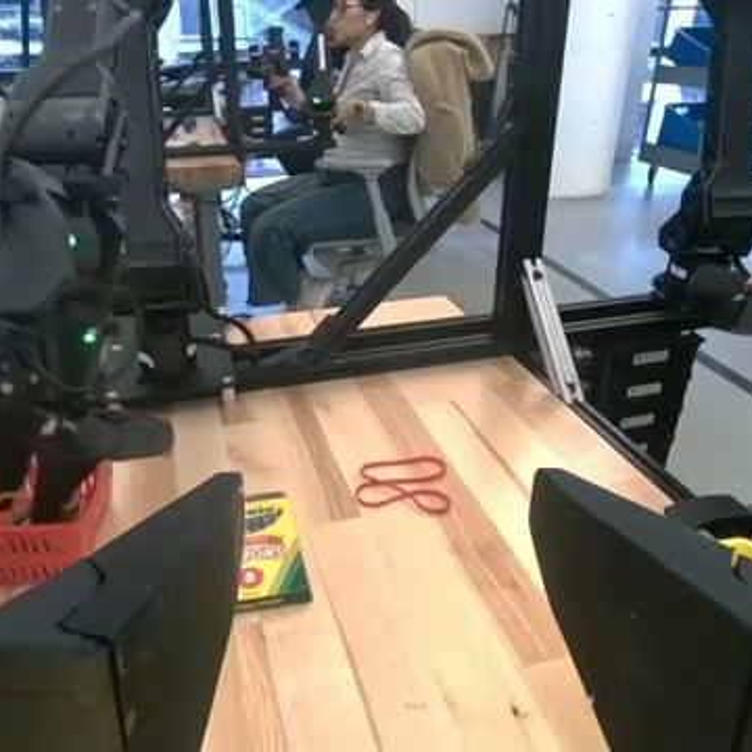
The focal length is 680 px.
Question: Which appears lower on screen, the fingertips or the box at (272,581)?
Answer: the box at (272,581)

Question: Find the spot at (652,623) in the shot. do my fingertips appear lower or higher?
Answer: higher

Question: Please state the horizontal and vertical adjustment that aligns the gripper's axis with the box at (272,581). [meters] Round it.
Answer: left: 0.05, down: 0.21

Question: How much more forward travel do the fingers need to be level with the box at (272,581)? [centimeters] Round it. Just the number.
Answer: 27

